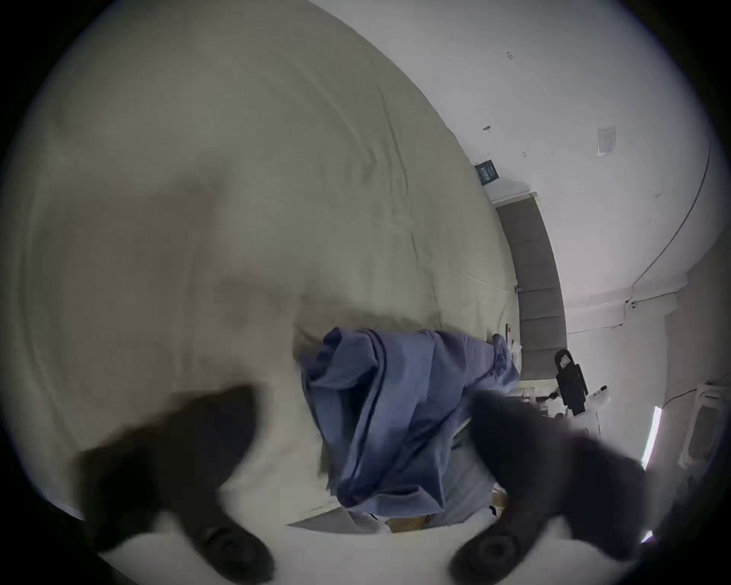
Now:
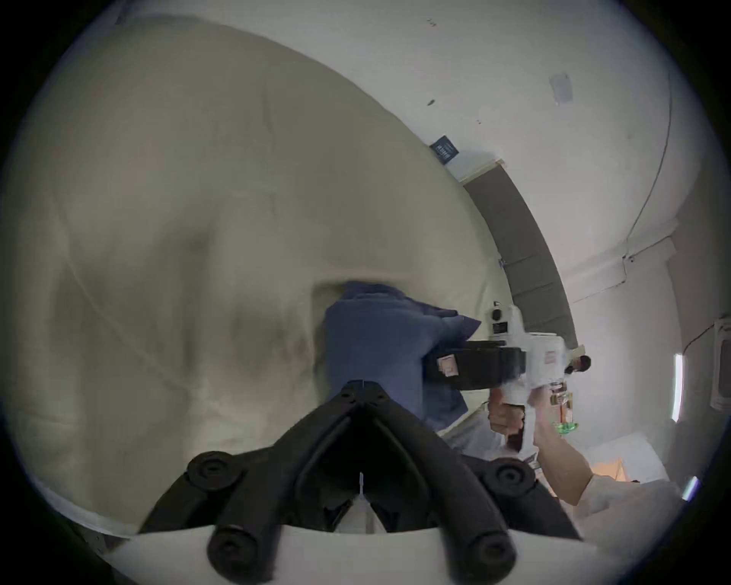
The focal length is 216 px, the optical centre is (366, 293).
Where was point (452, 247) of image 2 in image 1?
[488, 276]
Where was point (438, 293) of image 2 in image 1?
[480, 317]
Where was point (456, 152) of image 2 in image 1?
[496, 177]
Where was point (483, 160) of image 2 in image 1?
[518, 189]
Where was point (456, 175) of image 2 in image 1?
[491, 197]
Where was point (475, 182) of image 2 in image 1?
[506, 207]
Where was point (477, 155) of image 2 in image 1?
[514, 184]
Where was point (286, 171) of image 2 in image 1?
[414, 209]
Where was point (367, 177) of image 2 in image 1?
[450, 213]
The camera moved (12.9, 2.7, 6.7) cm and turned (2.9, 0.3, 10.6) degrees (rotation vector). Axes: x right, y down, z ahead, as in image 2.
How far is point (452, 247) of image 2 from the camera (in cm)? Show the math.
In image 1: (488, 276)
Lens distortion: too large to triangulate
Depth by eye ≈ 50.4 cm
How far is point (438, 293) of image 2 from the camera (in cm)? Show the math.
In image 1: (480, 317)
Lens distortion: too large to triangulate
Depth by eye ≈ 35.9 cm
